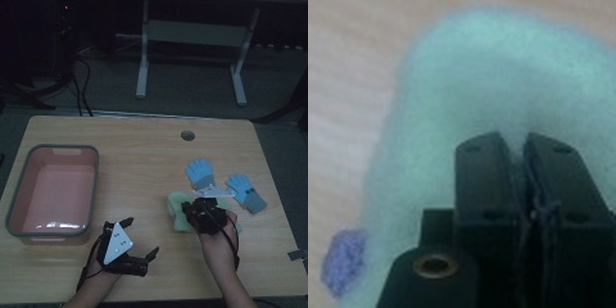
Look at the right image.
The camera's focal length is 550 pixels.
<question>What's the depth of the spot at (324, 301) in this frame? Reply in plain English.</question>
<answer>The depth is 17.6 cm.</answer>
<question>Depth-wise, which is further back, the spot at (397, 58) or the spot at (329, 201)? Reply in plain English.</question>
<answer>I'd go with the spot at (397, 58).</answer>
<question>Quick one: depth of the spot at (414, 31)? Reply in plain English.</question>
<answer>23.2 cm or so.</answer>
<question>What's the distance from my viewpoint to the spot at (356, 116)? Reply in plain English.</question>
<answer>Its depth is about 21.2 cm.</answer>
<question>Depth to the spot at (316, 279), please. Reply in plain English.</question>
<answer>Its depth is about 18.0 cm.</answer>
